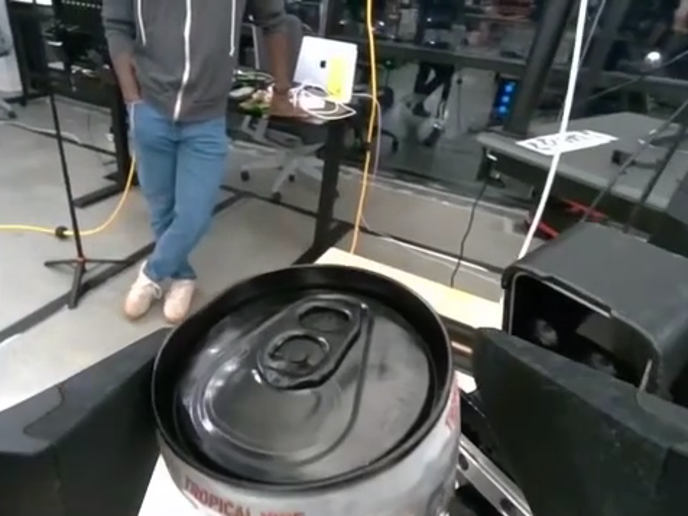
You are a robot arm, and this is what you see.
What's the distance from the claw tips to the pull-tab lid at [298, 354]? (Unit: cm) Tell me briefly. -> 1.4 cm, roughly.
